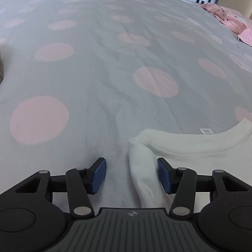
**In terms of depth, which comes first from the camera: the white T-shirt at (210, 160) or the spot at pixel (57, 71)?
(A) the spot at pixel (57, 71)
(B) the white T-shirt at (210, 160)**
B

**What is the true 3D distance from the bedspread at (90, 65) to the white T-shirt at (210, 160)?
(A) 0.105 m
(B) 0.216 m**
B

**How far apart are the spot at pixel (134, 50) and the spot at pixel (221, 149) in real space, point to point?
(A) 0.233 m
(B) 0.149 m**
A

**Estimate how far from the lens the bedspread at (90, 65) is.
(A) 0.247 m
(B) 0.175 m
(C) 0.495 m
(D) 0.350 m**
A

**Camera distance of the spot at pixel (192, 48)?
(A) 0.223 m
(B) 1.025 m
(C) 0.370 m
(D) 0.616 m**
C

